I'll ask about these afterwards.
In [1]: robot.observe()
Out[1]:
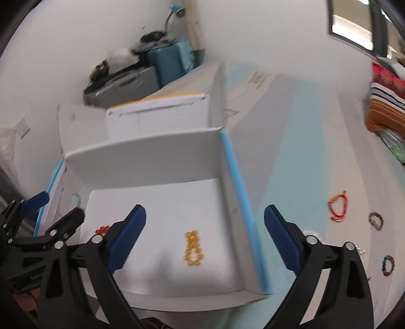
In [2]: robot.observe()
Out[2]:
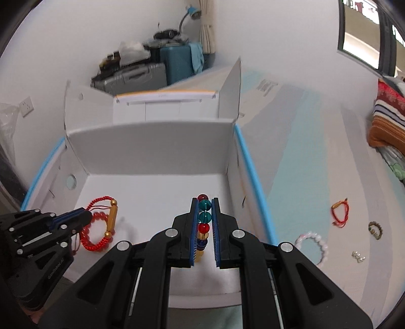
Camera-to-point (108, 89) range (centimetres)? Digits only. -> 59.2
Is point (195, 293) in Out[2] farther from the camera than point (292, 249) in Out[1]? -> Yes
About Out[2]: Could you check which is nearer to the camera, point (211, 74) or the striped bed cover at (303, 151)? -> striped bed cover at (303, 151)
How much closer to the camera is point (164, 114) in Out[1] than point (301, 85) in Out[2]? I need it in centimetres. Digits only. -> 43.6
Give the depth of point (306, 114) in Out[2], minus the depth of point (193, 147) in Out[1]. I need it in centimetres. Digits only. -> 35.9
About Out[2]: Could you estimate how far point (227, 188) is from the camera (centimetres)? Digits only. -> 28.9
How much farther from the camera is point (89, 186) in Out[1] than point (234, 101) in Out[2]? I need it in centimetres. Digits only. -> 4.6
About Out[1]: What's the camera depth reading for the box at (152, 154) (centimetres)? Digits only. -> 26.1
